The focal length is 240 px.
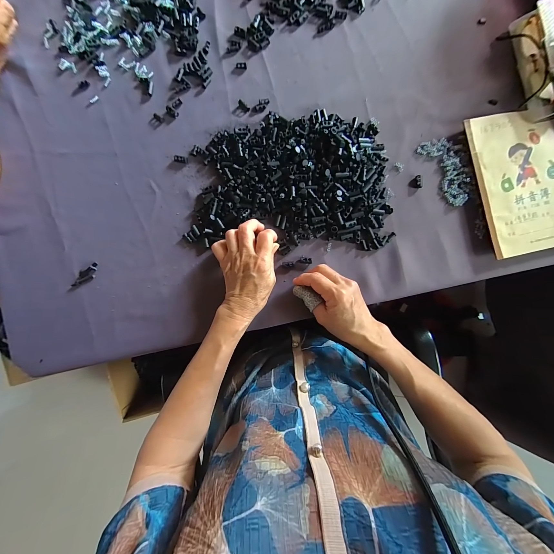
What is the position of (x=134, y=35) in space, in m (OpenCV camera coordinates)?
(-0.219, -0.371, 0.362)

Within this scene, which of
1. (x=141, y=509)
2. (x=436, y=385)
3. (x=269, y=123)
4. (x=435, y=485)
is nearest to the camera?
(x=435, y=485)

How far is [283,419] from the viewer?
24.3 centimetres

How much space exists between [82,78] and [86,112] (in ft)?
0.177

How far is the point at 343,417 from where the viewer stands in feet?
0.794

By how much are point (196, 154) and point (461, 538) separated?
477 millimetres

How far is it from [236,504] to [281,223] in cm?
30.7

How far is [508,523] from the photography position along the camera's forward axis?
0.544 feet

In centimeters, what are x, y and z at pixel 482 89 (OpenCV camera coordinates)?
(31.7, -28.8, 36.2)

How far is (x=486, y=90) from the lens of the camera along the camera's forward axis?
0.361 meters

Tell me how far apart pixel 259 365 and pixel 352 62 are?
0.484 m

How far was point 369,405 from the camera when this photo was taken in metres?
0.269

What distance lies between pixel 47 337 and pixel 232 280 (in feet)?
1.022

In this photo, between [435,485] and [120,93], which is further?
[120,93]

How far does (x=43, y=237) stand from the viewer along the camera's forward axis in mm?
364

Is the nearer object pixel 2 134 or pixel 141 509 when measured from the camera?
pixel 141 509

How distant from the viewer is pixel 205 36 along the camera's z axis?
361 millimetres

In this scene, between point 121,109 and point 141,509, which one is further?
point 121,109

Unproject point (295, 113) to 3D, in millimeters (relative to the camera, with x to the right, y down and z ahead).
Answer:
(29, -248, 358)

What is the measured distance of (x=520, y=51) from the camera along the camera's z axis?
35.3 cm

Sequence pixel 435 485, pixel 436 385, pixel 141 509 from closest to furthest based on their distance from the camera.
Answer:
pixel 435 485 → pixel 141 509 → pixel 436 385

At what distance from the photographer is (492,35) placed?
0.363 m

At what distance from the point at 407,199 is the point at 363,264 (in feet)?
0.393
